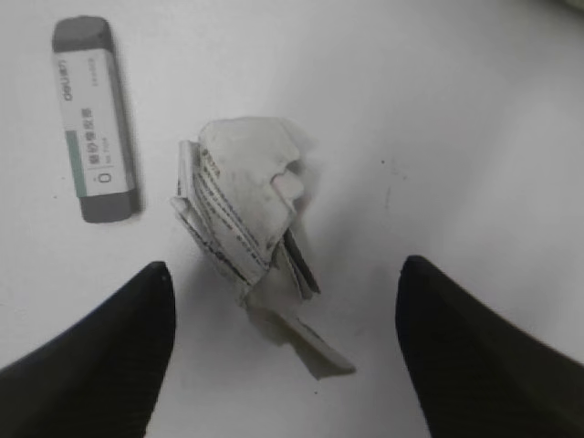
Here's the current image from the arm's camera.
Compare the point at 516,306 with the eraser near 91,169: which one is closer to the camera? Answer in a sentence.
Of the point at 516,306 and the eraser near 91,169, the lower depth value goes to the eraser near 91,169.
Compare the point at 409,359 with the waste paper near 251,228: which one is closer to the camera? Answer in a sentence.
Of the point at 409,359 and the waste paper near 251,228, the lower depth value goes to the point at 409,359.
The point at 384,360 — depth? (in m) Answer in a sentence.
From the lens, the point at 384,360 is about 0.165 m away.
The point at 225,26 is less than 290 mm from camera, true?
yes
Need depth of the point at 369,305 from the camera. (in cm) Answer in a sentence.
The camera sees the point at 369,305 at a depth of 16.2 cm.
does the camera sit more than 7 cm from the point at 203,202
yes
